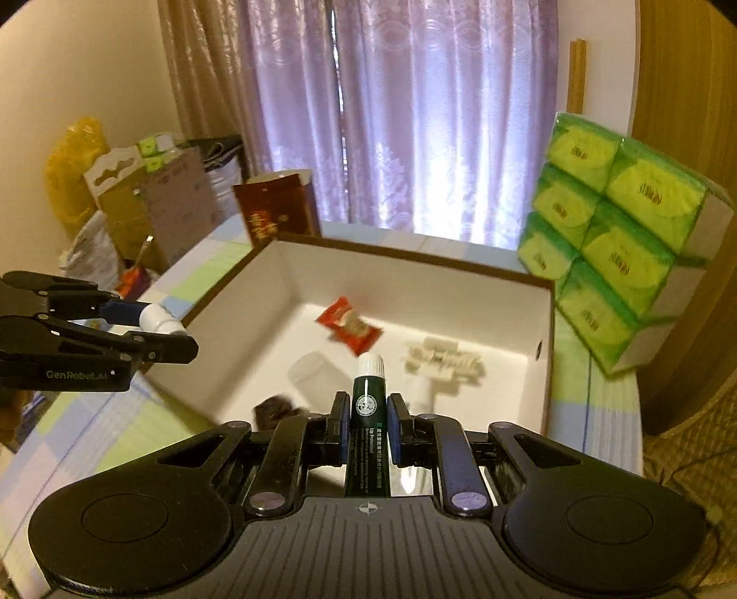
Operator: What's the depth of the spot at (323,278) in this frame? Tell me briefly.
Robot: Close to 1.4ft.
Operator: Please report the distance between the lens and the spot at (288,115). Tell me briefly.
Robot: Approximately 4.3ft.
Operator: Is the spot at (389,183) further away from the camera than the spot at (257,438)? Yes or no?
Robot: Yes
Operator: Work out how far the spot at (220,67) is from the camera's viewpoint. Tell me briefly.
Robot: It's about 4.0ft away.
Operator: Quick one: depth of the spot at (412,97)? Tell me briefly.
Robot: That's 3.7ft.
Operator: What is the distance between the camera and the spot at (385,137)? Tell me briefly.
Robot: Around 4.2ft.
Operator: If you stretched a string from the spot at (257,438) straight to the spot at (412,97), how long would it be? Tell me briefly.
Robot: They're about 4.6ft apart.
